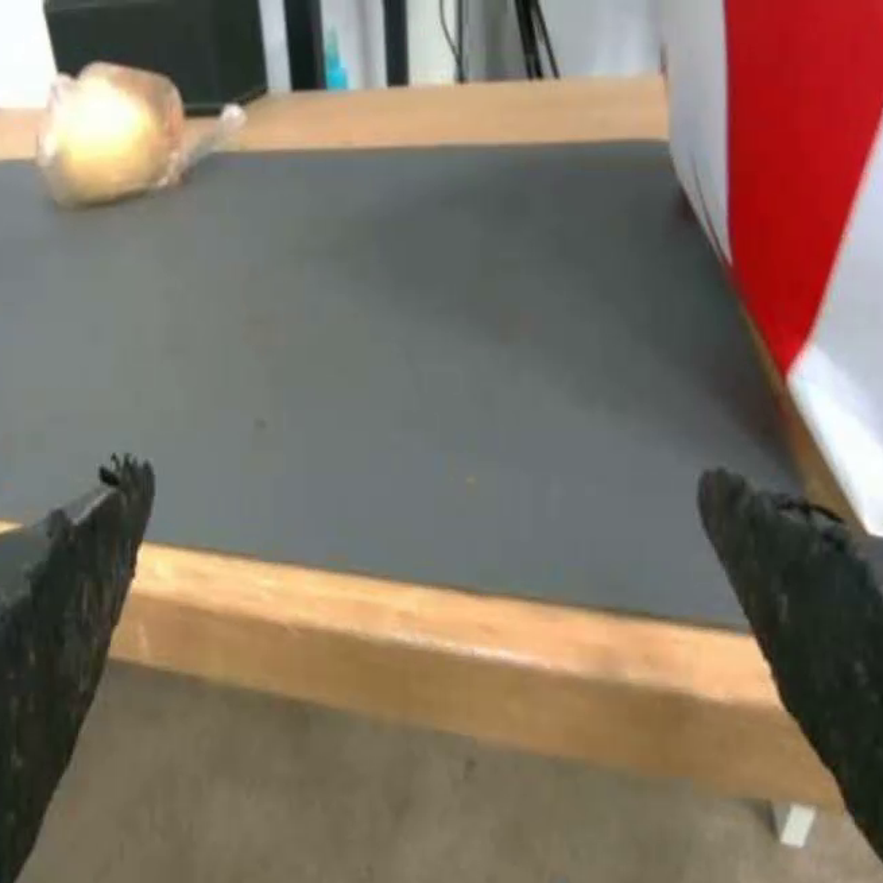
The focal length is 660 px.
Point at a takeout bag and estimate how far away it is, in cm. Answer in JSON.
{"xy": [843, 130], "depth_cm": 15.9}
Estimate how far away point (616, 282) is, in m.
0.317
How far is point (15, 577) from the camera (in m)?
0.086
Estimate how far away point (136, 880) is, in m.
1.041
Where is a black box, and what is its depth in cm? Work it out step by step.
Location: (201, 42)
Endpoints: (54, 57), (263, 57)
Apparent size = 263 - 54 = 209 px
Actual size: about 22.8 cm
Distance = focal length * actual size / apparent size = 660 * 22.8 / 209 = 72.0 cm
